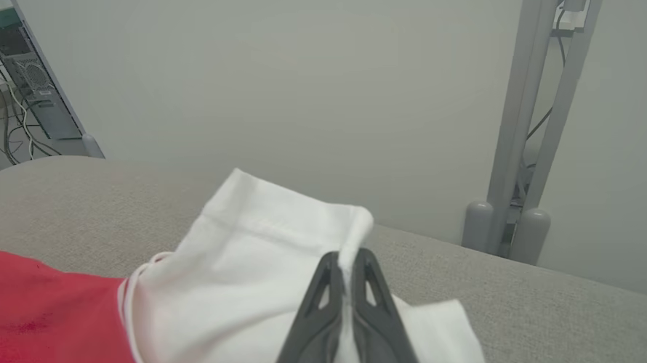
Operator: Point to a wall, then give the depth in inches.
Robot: column 315, row 49, 22.1 inches
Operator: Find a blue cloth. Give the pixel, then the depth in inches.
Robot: can't see any blue cloth
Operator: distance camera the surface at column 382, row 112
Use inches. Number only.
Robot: 21.4
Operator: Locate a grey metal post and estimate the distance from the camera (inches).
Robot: column 532, row 100, 17.0 inches
